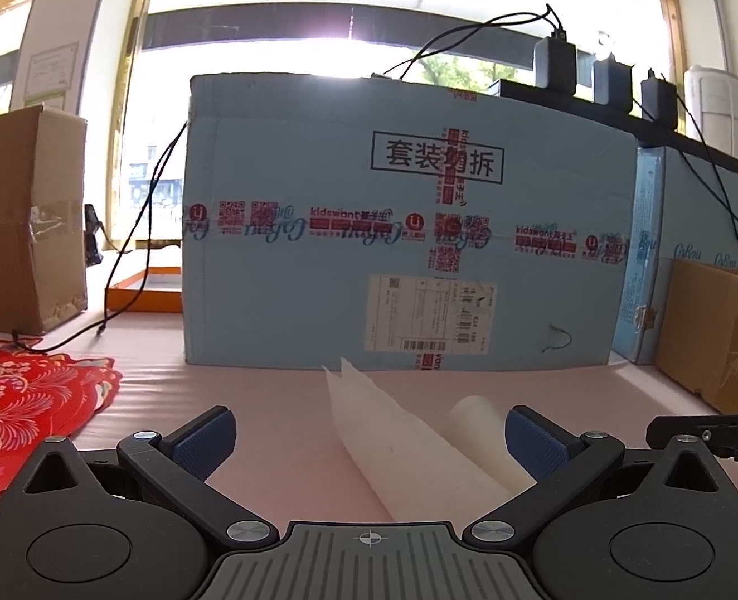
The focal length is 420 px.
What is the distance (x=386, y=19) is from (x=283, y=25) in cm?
86.7

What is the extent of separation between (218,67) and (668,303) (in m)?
3.359

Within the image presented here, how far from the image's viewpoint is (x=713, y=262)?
42.0 cm

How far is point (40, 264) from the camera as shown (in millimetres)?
395

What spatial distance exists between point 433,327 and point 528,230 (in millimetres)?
139

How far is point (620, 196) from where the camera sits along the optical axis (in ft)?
1.297

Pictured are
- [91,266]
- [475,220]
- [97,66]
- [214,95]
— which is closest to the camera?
[214,95]

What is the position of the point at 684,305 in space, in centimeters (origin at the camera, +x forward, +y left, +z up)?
(38.7, -37.0, -0.4)

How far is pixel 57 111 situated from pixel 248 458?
0.482m

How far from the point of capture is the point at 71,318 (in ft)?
1.556

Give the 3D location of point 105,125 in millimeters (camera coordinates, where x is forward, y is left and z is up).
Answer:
(1640, 1309, 873)

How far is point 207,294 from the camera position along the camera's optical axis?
36.7 cm

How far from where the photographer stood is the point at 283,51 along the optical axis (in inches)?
112.47

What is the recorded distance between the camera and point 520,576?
0.156 feet

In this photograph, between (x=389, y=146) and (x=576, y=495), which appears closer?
(x=576, y=495)

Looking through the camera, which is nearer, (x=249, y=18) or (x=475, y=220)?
(x=475, y=220)

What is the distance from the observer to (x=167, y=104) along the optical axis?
2.546m
